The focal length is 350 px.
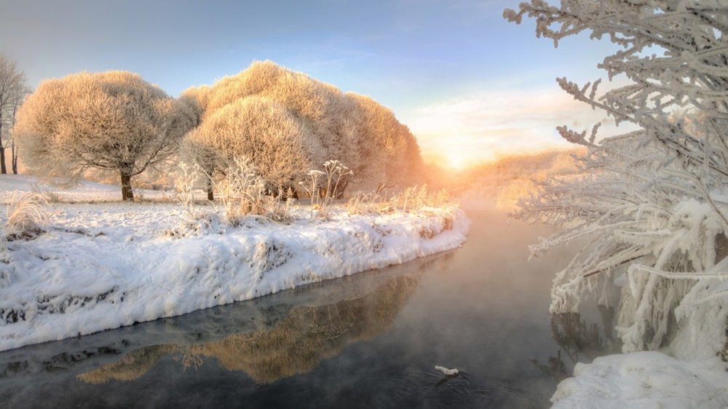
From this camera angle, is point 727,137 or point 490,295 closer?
point 727,137

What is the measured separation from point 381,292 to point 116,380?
5449mm

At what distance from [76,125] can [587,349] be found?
21.5 metres

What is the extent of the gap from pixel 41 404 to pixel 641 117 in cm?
668

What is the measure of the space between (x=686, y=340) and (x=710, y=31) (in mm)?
3347

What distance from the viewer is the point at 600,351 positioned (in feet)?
17.8

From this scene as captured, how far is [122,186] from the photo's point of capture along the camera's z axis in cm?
1914

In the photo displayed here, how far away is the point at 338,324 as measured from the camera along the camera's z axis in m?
6.84

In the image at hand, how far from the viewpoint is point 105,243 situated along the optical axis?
8180 millimetres

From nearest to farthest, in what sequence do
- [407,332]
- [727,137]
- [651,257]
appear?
[727,137]
[651,257]
[407,332]

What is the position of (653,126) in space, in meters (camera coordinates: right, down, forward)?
(1.74, -0.47, 2.09)

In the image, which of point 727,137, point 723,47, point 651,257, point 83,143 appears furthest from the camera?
point 83,143

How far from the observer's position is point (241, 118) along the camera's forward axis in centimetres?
1848

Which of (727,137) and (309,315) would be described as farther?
(309,315)

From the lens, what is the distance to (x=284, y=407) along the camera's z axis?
414 cm

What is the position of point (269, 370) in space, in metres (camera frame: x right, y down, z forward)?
(-1.38, 2.43, 5.11)

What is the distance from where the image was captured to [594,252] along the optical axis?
17.9ft

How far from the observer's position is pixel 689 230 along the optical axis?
149 inches

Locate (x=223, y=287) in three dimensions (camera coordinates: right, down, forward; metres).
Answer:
(-3.20, 1.90, 7.91)

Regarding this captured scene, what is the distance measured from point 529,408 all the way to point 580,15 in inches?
160

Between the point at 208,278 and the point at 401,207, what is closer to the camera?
the point at 208,278

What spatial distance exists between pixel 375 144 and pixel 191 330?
913 inches

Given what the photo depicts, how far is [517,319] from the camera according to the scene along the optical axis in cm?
674
